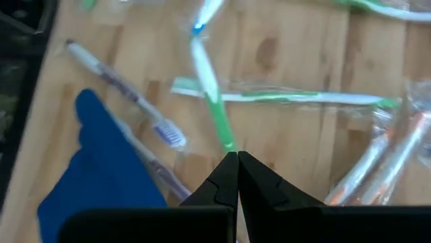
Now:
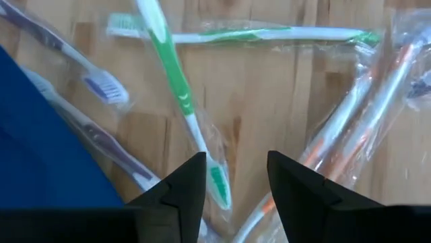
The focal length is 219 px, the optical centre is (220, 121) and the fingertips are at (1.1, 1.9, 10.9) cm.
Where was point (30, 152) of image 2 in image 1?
[112, 180]
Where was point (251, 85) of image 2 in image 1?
[283, 137]
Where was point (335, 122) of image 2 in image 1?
[354, 175]
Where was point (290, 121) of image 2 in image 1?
[315, 170]
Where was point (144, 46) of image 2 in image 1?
[199, 102]
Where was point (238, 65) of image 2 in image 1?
[273, 121]
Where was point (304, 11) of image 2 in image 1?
[329, 78]
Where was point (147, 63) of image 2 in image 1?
[201, 115]
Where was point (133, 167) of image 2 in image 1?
[184, 195]
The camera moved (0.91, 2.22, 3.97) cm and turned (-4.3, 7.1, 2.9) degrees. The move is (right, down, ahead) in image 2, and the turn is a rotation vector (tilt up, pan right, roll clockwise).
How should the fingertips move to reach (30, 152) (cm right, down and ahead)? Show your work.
Same point in image 1: (112, 180)
Lens distortion: small
Without the rotation = (112, 180) rotated by (4.3, -7.1, -2.9) degrees = (81, 173)
Disparity in x = 81 − 30 = 51 px
Pixels from centre = 81 − 220 = -139 px
Depth = (focal length × move right − pixels from centre × move ahead) ÷ disparity = (219 × 0.91 − (-139) × 3.97) ÷ 51 = (199.29 − (-551.83)) ÷ 51 = 751.12 ÷ 51 = 14.7 cm
Right of the camera = (x − centre x) × depth ÷ focal length = (30 − 220) × 14.7 ÷ 219 = -12.8 cm
Down from the camera = (y − centre y) × depth ÷ focal length = (152 − 121) × 14.7 ÷ 219 = 2.1 cm
Offset = (right, down, depth) − fingertips = (-12.8, 2.1, 14.7) − (1.1, 1.9, 10.9) = (-13.9, 0.2, 3.8) cm
If I closed now, would that point be between the fingertips? no
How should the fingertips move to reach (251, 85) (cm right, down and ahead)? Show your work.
Same point in image 1: (283, 137)
Lens distortion: small
Without the rotation = (283, 137) rotated by (4.3, -7.1, -2.9) degrees = (255, 118)
Disparity in y = 118 − 85 = 33 px
Pixels from centre = 118 − 121 = -3 px
Depth = (focal length × move down − pixels from centre × move ahead) ÷ disparity = (219 × 2.22 − (-3) × 3.97) ÷ 33 = (486.18 − (-11.91)) ÷ 33 = 498.09 ÷ 33 = 15.1 cm
Right of the camera = (x − centre x) × depth ÷ focal length = (251 − 220) × 15.1 ÷ 219 = 2.1 cm
Down from the camera = (y − centre y) × depth ÷ focal length = (85 − 121) × 15.1 ÷ 219 = -2.5 cm
Offset = (right, down, depth) − fingertips = (2.1, -2.5, 15.1) − (1.1, 1.9, 10.9) = (1.0, -4.4, 4.2) cm
If I closed now, would that point be between the fingertips? no
